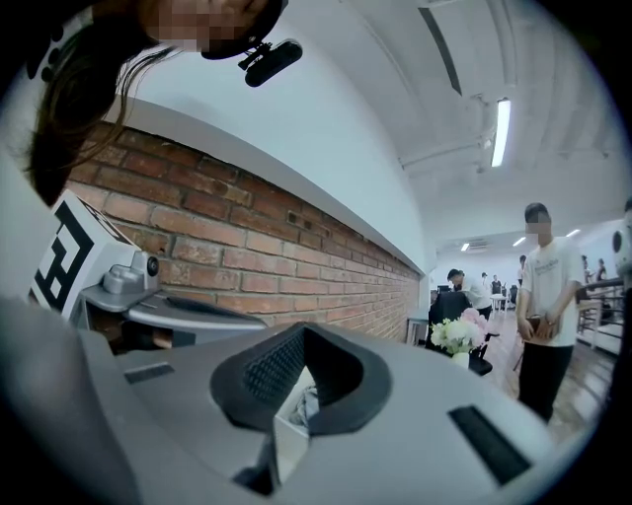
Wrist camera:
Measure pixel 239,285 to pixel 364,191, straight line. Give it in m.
0.617m
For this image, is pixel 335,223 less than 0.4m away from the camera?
no
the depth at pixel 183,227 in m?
0.271m
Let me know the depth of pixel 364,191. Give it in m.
0.624m
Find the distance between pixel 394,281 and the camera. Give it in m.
1.252m
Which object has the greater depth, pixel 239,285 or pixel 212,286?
pixel 239,285
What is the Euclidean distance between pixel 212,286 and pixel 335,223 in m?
0.538m
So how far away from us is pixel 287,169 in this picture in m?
0.341m
